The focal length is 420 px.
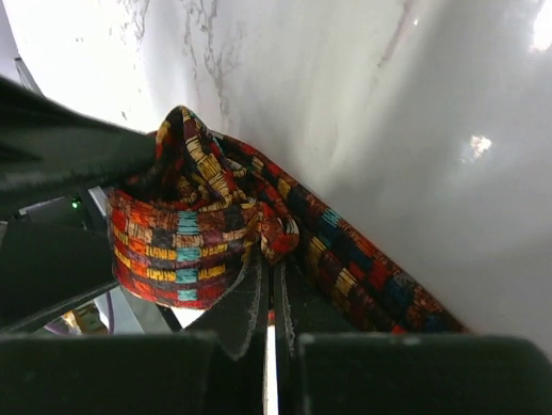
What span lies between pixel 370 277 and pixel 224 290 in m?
0.049

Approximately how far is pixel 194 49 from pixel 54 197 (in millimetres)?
78

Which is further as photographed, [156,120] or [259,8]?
[156,120]

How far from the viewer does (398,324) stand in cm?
10.7

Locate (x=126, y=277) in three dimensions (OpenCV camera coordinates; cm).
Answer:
(-4.9, 2.3, 13.8)

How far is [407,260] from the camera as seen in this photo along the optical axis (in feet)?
0.352

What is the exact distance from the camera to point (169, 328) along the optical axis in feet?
1.249

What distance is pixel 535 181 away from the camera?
0.074m

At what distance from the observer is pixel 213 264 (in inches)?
5.10

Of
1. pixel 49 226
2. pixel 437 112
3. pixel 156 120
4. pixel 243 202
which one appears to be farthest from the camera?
pixel 156 120

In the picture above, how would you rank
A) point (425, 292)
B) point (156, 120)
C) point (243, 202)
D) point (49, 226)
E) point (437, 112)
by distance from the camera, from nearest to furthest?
point (437, 112) → point (425, 292) → point (243, 202) → point (49, 226) → point (156, 120)

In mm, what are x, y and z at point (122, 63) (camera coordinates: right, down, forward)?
(-87, -81, 233)

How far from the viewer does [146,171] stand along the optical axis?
134 mm

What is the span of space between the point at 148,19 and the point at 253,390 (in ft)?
0.582

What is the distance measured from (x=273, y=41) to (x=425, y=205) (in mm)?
63

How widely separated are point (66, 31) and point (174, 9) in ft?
0.655

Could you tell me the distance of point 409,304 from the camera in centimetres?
10.5

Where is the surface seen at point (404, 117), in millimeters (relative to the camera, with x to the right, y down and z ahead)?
(29, -20, 92)

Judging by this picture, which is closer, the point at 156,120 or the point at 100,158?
the point at 100,158

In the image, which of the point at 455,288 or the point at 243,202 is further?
the point at 243,202

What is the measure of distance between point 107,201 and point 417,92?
0.097m

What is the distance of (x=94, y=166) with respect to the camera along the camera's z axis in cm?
12.0

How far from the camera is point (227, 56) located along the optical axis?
0.142 metres
